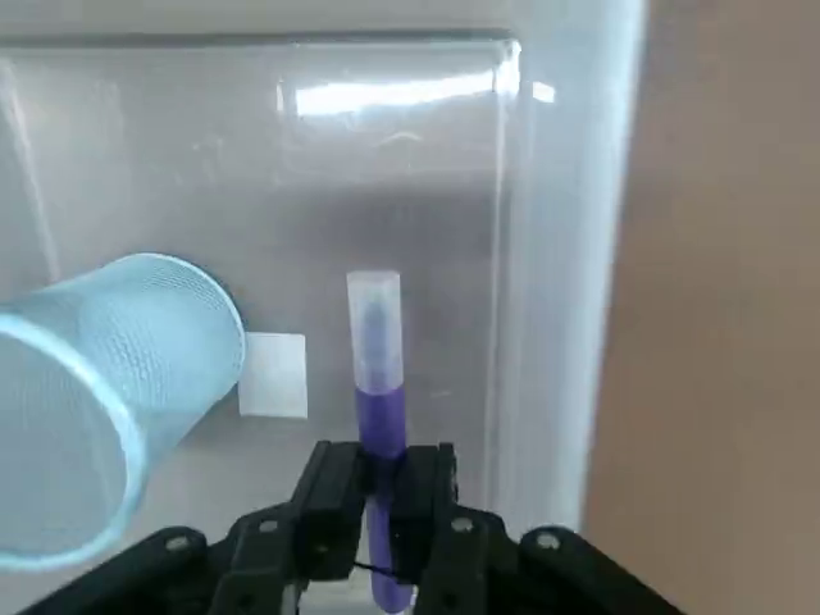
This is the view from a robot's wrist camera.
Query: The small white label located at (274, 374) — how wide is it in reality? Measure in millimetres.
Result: 31 mm
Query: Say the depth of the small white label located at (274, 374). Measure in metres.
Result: 0.246 m
